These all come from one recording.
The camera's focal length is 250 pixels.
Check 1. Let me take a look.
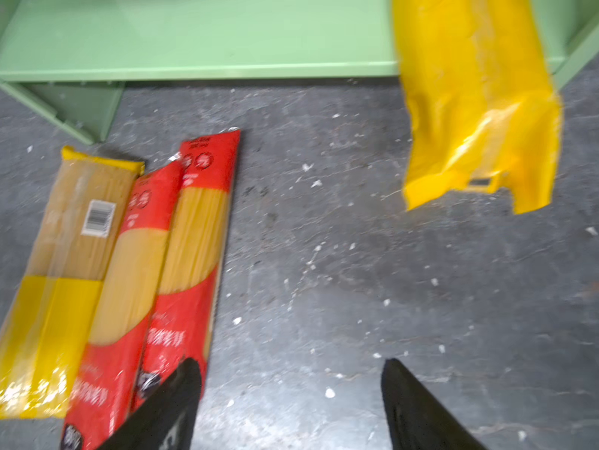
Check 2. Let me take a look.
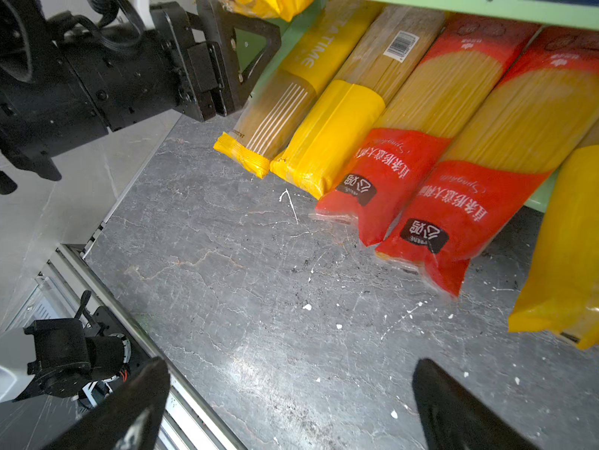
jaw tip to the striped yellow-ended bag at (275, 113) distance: 27.8 centimetres
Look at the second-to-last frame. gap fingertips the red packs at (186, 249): 20.4 centimetres
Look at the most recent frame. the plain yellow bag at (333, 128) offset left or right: Right: 4.0 centimetres
